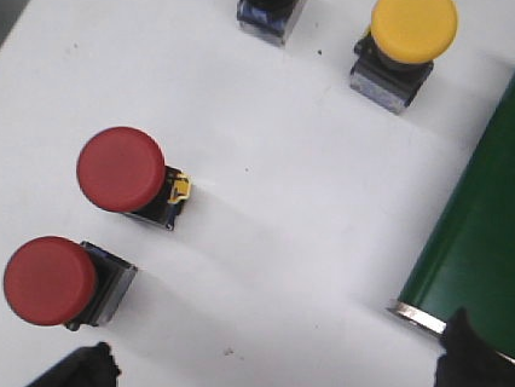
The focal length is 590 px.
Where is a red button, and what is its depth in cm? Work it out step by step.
Location: (121, 163)
Edge pixels: (76, 169), (165, 169)
Size in the image = 165 - 76 = 89 px
True size ≈ 3.8 cm
Distance from the camera = focal length × true size / size in the image = 590 × 3.8 / 89 = 25.2 cm
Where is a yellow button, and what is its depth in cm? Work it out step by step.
Location: (414, 24)
Edge pixels: (371, 22), (457, 22)
Size in the image = 457 - 371 = 86 px
True size ≈ 3.8 cm
Distance from the camera = focal length × true size / size in the image = 590 × 3.8 / 86 = 26.1 cm
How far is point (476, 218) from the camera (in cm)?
26.1
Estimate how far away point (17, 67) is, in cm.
34.2
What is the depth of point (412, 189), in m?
0.330
